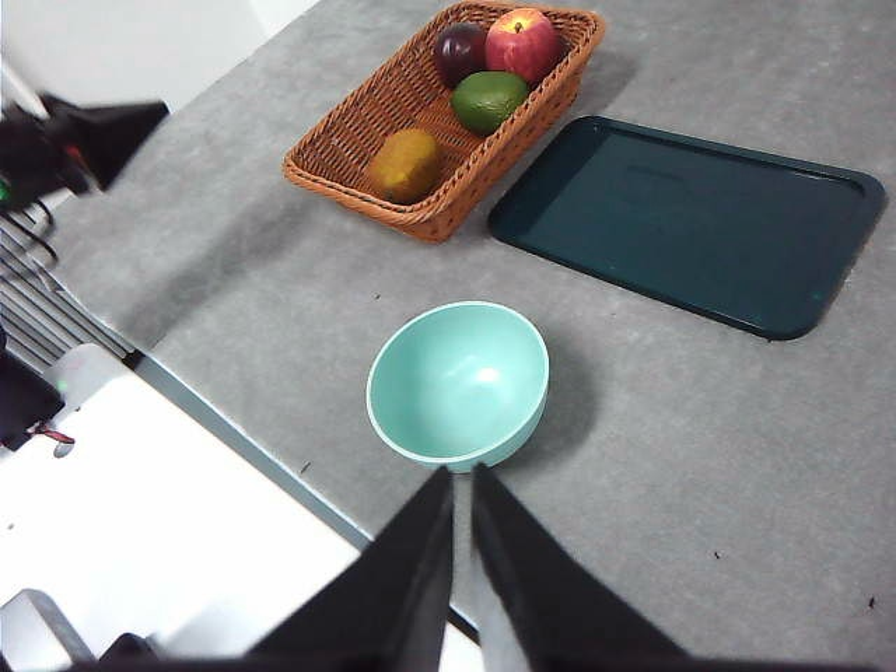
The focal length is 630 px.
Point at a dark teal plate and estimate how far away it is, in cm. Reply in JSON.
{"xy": [738, 237], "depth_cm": 46.5}
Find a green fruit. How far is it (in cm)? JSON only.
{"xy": [486, 98], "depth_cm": 56.2}
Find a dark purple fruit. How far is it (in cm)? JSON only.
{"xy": [458, 55], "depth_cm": 60.8}
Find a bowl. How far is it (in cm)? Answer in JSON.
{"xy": [458, 378], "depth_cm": 45.0}
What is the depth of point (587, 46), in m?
0.56
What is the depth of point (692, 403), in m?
0.40
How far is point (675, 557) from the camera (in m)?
0.35
